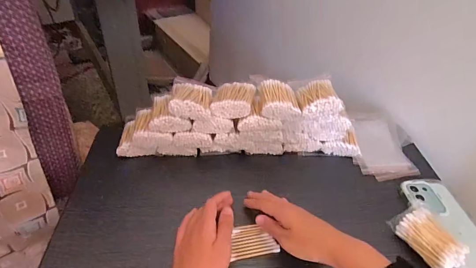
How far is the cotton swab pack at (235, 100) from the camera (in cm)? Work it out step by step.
Edge pixels: (211, 103), (252, 102)
Physical size ≈ 6.8 cm
Apparent size = √((252 - 211)² + (103 - 102)²) = 41 px
Focal length ≈ 310 px
Distance from the camera = focal length × physical size / apparent size = 310 × 6.8 / 41 = 51.4 cm
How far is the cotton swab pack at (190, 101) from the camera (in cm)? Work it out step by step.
Edge pixels: (169, 101), (211, 101)
Physical size ≈ 6.8 cm
Apparent size = 211 - 169 = 42 px
Distance from the camera = focal length × physical size / apparent size = 310 × 6.8 / 42 = 50.2 cm
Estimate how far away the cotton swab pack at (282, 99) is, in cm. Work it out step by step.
Edge pixels: (260, 112), (301, 112)
Physical size ≈ 6.5 cm
Apparent size = 301 - 260 = 41 px
Distance from the camera = focal length × physical size / apparent size = 310 × 6.5 / 41 = 49.1 cm
